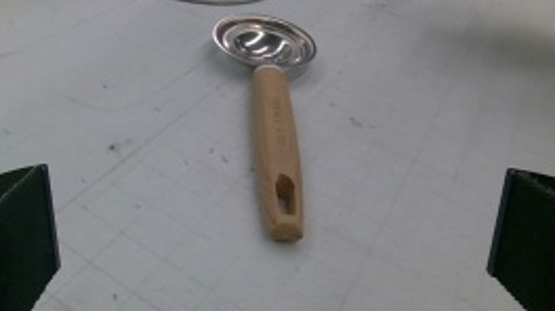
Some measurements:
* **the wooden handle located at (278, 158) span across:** 20 mm
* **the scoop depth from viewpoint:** 333 mm
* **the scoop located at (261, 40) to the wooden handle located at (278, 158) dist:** 138 mm
